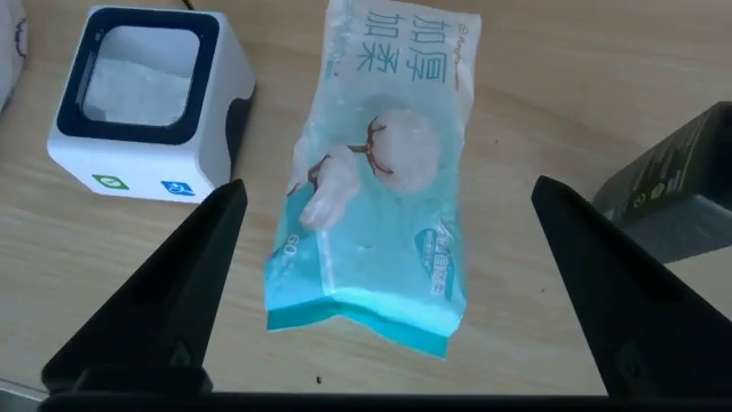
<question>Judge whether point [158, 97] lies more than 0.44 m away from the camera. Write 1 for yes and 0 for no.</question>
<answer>0</answer>
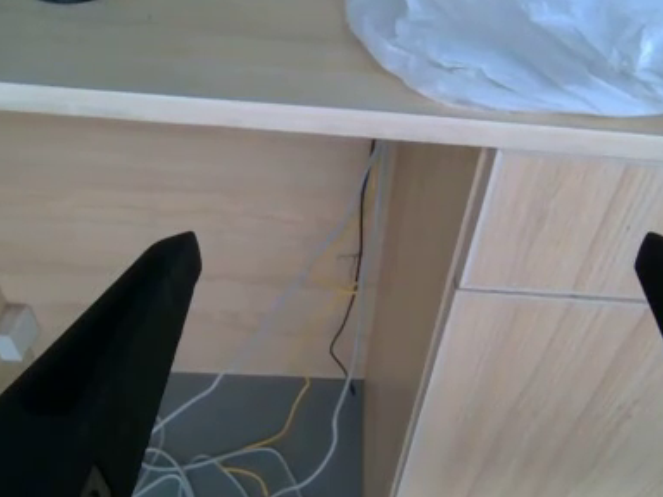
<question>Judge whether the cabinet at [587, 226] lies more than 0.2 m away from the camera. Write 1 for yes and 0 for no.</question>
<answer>1</answer>
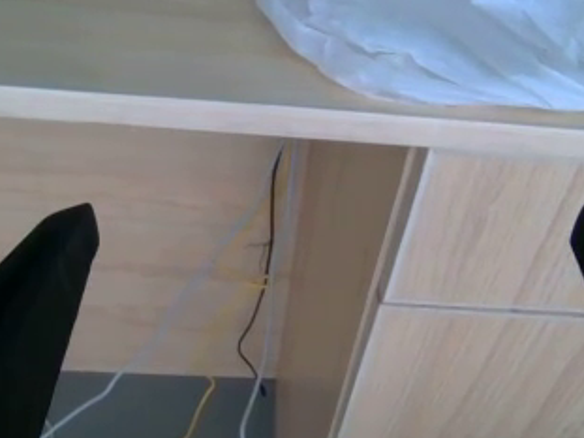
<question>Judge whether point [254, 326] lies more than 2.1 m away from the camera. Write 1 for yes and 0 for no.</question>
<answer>0</answer>
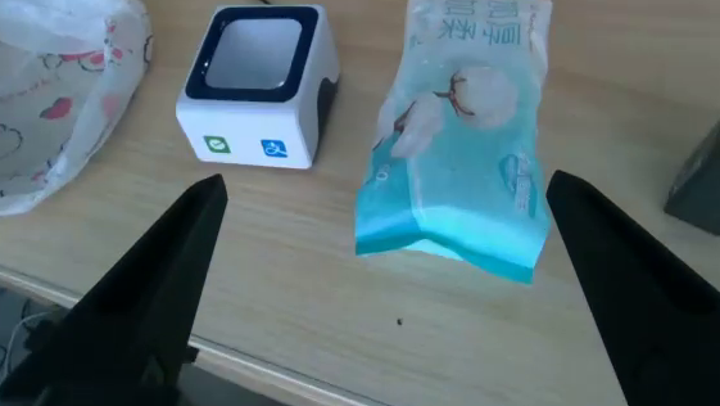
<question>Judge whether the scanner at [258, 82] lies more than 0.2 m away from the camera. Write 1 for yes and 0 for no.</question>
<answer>1</answer>
